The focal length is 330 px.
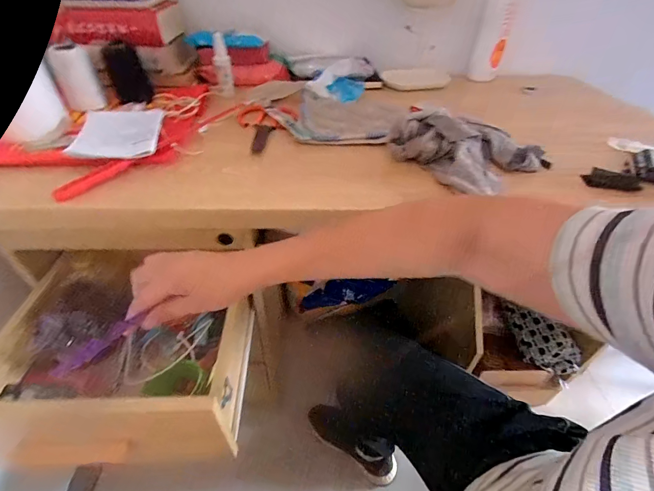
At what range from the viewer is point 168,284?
0.312m

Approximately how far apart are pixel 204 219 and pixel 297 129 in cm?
23.7

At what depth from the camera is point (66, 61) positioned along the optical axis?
56.0cm

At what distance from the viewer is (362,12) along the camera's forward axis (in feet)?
2.403

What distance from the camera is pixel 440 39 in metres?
0.737

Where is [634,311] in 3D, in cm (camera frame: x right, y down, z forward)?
(20.8, 4.4, 22.3)

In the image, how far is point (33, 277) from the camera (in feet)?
1.781

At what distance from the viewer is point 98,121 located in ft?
1.665

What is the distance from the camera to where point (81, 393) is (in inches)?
18.21

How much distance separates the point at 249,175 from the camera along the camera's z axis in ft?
1.560

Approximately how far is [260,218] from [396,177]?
19.5cm

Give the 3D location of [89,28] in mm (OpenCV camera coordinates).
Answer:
(-449, -410, 621)

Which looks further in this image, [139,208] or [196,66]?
[196,66]

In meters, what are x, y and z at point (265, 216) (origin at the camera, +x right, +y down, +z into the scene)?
(-0.078, -0.036, 0.414)

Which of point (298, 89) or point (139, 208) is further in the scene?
point (298, 89)

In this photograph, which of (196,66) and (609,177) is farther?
(196,66)

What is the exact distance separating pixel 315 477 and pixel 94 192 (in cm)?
73.4

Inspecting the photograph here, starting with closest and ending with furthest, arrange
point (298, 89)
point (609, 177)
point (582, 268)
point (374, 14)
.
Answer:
point (582, 268)
point (609, 177)
point (298, 89)
point (374, 14)

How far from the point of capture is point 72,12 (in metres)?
0.617

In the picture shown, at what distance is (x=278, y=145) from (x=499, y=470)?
1.771 feet

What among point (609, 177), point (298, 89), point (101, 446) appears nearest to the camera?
point (101, 446)

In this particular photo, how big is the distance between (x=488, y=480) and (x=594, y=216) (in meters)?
0.335

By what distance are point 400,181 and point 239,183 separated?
0.729 ft
